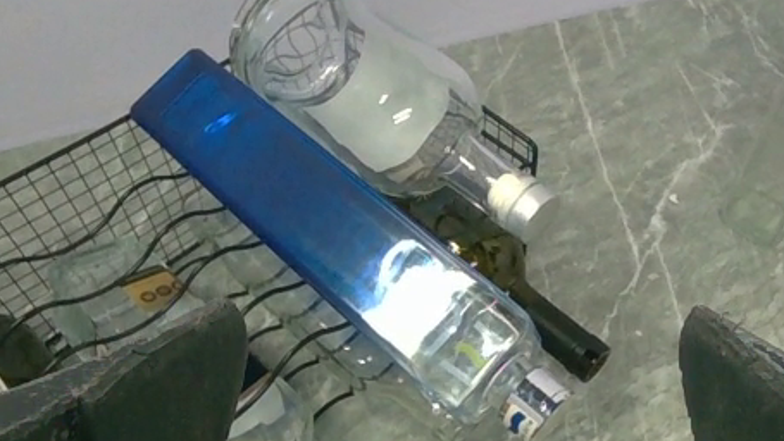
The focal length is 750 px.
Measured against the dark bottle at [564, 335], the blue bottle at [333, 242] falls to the left in the image.
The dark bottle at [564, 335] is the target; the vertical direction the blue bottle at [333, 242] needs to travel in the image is down.
